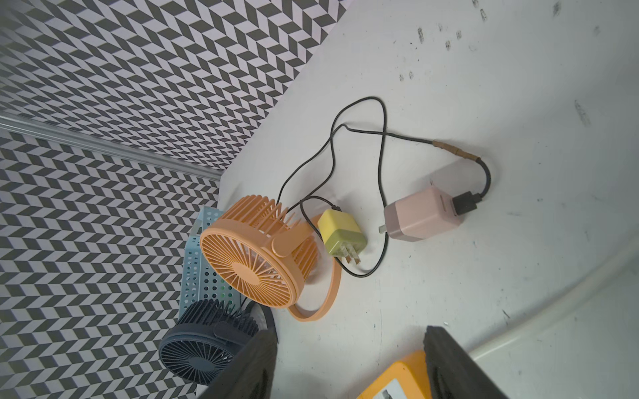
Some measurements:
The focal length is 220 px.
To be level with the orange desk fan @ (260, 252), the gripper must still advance 0.112 m.
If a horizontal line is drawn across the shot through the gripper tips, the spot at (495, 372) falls below it.
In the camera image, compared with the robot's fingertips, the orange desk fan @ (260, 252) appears higher.
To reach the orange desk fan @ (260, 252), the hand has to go left.
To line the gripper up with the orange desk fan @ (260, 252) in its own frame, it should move 0.067 m left and 0.048 m down.
